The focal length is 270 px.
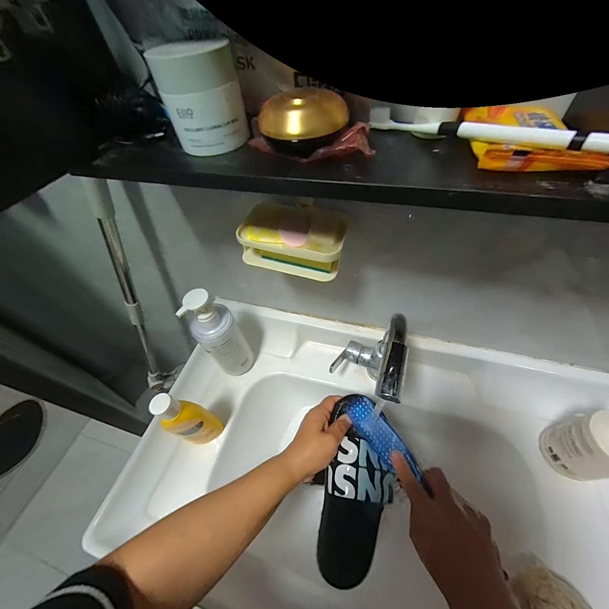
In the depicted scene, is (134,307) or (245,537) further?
(134,307)

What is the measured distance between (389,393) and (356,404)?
0.399 ft

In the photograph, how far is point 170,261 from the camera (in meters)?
0.596

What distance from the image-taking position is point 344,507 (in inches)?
15.22

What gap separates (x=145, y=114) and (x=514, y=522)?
0.777 meters

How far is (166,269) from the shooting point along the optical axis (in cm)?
62.8

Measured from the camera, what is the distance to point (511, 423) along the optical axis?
1.616ft

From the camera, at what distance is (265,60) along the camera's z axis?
24.9cm

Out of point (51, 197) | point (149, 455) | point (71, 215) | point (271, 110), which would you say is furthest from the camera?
point (71, 215)

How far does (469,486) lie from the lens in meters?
0.496

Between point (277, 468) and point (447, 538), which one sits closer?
point (447, 538)

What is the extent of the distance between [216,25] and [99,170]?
0.180 meters

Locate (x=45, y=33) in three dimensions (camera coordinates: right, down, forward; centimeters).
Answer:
(-23.1, -24.2, 23.7)

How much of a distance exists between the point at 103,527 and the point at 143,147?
57.0 centimetres

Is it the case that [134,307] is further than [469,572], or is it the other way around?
[134,307]

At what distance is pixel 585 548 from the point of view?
406mm

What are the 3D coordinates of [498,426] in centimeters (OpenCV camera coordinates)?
(36.4, 22.9, 49.9)

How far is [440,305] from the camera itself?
1.559 feet

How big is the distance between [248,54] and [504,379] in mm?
626

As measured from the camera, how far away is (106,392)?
3.965 feet

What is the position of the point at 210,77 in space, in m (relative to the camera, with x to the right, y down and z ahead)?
(-0.085, -0.204, 0.239)

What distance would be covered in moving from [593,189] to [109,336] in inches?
56.01

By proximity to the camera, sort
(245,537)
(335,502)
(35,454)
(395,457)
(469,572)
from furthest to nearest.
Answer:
(35,454), (335,502), (395,457), (245,537), (469,572)
